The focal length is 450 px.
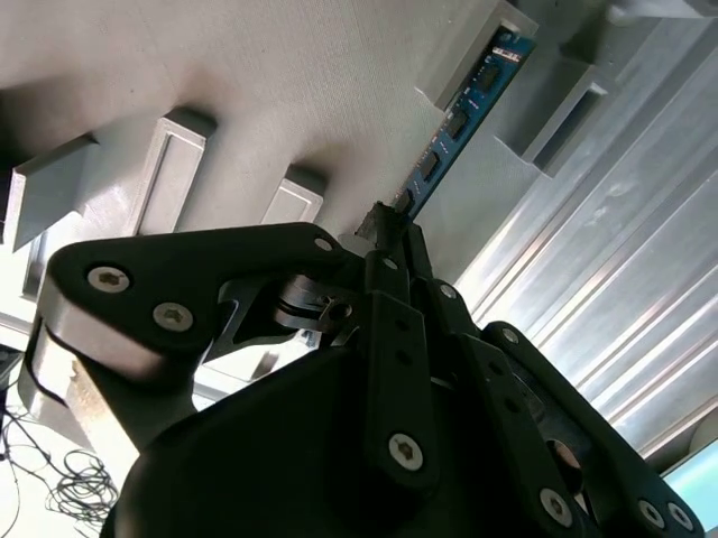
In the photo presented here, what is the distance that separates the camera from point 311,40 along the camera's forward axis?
0.501 feet

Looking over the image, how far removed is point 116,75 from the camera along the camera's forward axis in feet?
0.519

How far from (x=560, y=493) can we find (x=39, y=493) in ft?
6.415

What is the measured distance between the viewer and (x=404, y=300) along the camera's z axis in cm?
11.2

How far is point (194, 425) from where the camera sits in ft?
0.209

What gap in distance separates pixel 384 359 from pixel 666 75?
0.164 metres

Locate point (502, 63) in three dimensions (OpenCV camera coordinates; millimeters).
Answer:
(43, -61, 133)

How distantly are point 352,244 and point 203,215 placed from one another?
0.266ft

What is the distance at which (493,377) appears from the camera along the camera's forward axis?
3.59 inches

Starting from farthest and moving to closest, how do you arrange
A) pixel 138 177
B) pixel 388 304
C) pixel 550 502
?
pixel 138 177 → pixel 388 304 → pixel 550 502

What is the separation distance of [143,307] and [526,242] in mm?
170

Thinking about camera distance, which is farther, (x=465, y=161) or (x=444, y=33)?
(x=465, y=161)

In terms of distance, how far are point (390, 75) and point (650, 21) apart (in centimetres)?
9.2

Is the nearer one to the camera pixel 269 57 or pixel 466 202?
pixel 269 57

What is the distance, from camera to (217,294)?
0.283 feet

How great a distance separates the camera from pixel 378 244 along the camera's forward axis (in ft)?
0.467

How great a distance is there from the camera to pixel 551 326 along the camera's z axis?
0.227 metres

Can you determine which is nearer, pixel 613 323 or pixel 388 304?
pixel 388 304

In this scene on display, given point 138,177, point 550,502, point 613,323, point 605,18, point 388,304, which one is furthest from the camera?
point 613,323

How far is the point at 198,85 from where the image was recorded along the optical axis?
6.30 inches

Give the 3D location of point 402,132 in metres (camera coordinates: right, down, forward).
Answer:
(0.017, -0.051, 0.170)

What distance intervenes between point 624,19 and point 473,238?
0.094 m

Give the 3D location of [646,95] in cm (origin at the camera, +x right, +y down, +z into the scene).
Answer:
(11.1, -6.5, 16.8)
